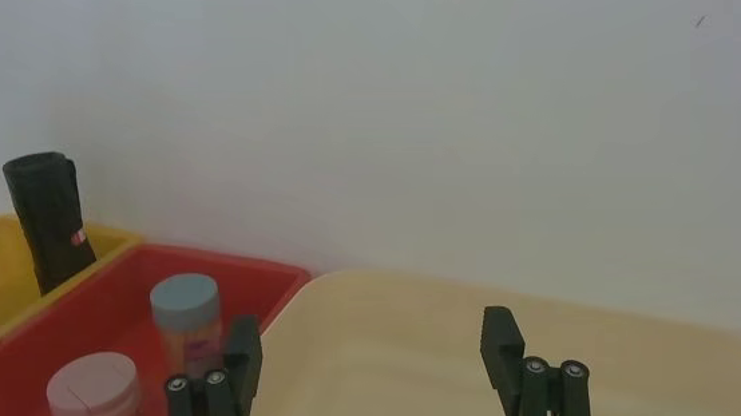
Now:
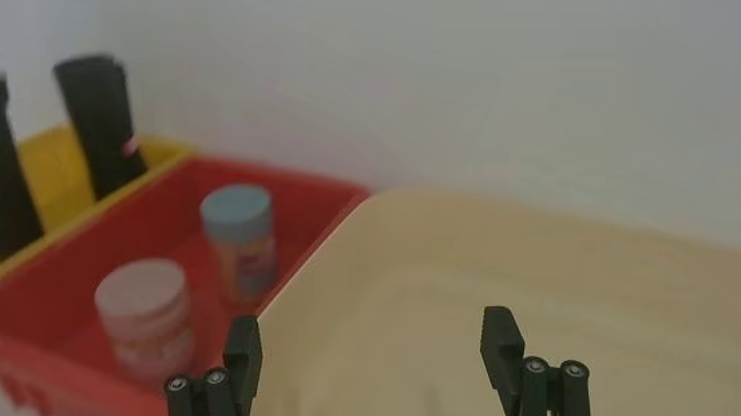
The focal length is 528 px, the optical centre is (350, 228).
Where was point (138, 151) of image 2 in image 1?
[87, 240]
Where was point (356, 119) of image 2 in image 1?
[297, 207]
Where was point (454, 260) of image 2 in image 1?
[393, 334]
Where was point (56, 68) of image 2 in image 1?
[6, 168]
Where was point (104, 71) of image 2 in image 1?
[54, 167]
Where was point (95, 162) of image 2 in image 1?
[43, 255]
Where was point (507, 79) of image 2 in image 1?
[430, 171]
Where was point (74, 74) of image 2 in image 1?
[23, 171]
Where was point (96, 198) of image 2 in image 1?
[43, 291]
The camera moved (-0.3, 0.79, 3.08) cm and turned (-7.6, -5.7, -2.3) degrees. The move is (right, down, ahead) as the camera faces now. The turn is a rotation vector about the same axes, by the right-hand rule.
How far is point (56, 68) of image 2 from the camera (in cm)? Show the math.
Match in image 1: (6, 168)
Lens distortion: small
Without the rotation = (6, 168) rotated by (7.6, 5.7, 2.3) degrees = (73, 89)
Shift in y = 89 − 68 = 21 px
Pixels from centre = 89 − 228 = -139 px
Depth = (focal length × move down − pixels from centre × move ahead) / shift = (528 × 0.79 − (-139) × 3.08) / 21 = (417.12 − (-428.12)) / 21 = 845.24 / 21 = 40.2 cm
